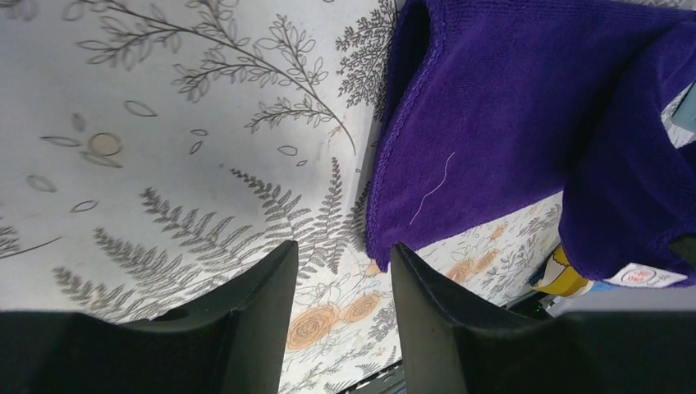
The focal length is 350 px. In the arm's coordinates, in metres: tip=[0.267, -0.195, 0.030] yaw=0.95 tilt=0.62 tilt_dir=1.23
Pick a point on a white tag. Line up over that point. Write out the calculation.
White tag: at (638, 275)
Where the gripper would land: (315, 215)
Error right in the image ≈ 0.142 m
Error up in the image ≈ -0.042 m
Image right, in the arm's axes = (cos(yaw), sin(yaw)) = (cos(0.95), sin(0.95)) = (0.582, 0.813)
Image up, in the arm's axes = (-sin(yaw), cos(yaw)) = (-0.813, 0.582)
Move = error right * image right + error up * image up = 0.142 * (0.582, 0.813) + (-0.042) * (-0.813, 0.582) = (0.117, 0.091) m
Target = tip + move = (0.267, -0.195) + (0.117, 0.091) = (0.384, -0.104) m
Distance to move = sqrt(0.117^2 + 0.091^2) = 0.148 m
Lined up to begin with (within 0.02 m)? 0.148 >= 0.02, so no
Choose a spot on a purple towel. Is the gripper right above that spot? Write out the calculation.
Purple towel: at (508, 69)
Where the gripper would land: (315, 215)
Error right in the image ≈ 0.106 m
Error up in the image ≈ 0.049 m
Image right, in the arm's axes = (cos(yaw), sin(yaw)) = (cos(0.95), sin(0.95)) = (0.582, 0.813)
Image up, in the arm's axes = (-sin(yaw), cos(yaw)) = (-0.813, 0.582)
Move = error right * image right + error up * image up = 0.106 * (0.582, 0.813) + 0.049 * (-0.813, 0.582) = (0.022, 0.115) m
Target = tip + move = (0.267, -0.195) + (0.022, 0.115) = (0.289, -0.080) m
Distance to move = sqrt(0.022^2 + 0.115^2) = 0.117 m
Lined up (within 0.02 m)? 0.117 >= 0.02, so no
